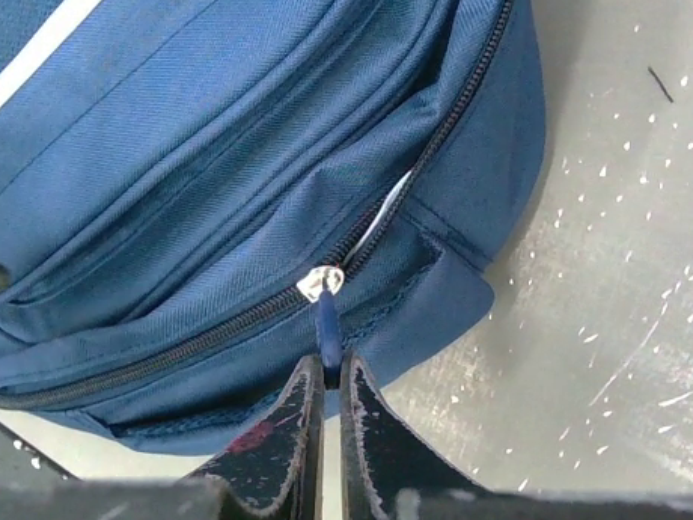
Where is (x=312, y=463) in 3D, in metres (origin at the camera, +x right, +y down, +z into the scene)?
(-0.005, 0.029, 0.082)

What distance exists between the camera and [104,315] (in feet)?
0.699

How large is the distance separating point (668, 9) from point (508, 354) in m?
0.135

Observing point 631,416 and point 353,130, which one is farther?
point 631,416

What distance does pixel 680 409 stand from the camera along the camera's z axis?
0.203m

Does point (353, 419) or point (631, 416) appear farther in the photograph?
point (631, 416)

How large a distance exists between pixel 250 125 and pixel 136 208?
4.9cm

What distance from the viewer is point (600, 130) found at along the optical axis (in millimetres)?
215

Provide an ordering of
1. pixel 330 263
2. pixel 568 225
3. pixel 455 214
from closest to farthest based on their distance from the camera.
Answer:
pixel 330 263 → pixel 455 214 → pixel 568 225

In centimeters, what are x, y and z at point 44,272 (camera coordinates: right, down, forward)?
(-10.4, 0.4, 20.3)

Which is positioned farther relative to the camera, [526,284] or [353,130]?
[526,284]

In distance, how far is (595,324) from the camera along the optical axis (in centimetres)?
21.4

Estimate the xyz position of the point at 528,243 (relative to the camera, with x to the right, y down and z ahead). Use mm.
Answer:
(69, -6, 224)

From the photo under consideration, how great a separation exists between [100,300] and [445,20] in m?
0.149

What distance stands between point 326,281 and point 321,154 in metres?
0.036

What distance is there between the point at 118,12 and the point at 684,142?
0.623 feet

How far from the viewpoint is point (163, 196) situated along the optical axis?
191mm

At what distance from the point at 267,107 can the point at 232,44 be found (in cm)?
2.0

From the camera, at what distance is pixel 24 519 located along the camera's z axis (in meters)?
0.032

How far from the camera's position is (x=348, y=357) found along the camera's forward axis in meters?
0.142

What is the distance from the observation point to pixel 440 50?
171mm

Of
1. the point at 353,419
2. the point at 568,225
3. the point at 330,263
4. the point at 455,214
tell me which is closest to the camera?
the point at 353,419

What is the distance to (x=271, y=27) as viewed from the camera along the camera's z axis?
165 millimetres
